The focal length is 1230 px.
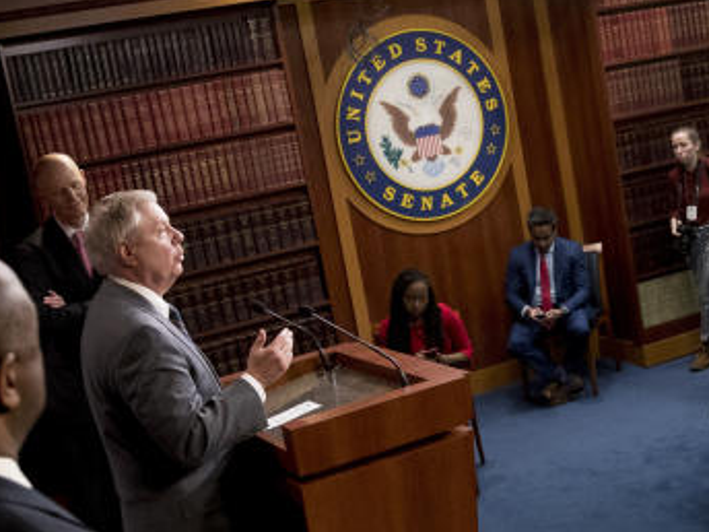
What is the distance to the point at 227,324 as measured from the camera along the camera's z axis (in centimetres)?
711

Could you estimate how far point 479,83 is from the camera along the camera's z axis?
7.89 m

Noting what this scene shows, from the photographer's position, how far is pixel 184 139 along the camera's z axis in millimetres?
6987

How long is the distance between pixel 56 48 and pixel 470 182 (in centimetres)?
264

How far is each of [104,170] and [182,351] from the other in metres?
4.09

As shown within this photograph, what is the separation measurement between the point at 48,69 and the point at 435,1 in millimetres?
2432

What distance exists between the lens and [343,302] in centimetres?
754

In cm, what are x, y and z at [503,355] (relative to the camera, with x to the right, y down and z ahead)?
(100, 60, 813)

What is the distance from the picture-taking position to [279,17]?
727 cm

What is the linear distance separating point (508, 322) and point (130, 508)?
17.6 ft

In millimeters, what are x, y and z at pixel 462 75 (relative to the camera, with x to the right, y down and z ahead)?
(697, -1200, 7847)

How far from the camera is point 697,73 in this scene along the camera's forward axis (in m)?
8.14

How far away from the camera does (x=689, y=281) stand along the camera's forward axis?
8.07 meters

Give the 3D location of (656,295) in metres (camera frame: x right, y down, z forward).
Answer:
(2.01, 0.20, 8.01)

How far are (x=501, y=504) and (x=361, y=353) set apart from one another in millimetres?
2471

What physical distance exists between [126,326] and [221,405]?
10.7 inches

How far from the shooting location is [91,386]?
2.90m

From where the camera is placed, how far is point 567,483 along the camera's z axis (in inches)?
231
